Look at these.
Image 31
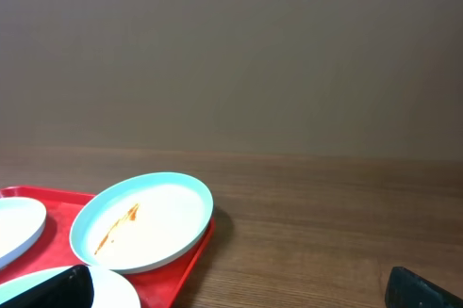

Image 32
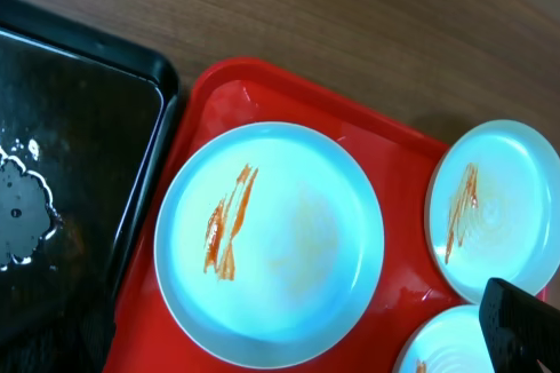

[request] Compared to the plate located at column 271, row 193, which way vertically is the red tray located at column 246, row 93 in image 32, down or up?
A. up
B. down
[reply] A
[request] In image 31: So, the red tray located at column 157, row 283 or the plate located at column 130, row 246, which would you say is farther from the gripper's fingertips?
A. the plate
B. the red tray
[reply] A
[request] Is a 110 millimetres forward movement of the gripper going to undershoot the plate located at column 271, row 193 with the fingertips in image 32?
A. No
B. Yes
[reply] B
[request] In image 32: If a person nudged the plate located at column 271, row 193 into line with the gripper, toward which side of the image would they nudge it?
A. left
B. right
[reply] B
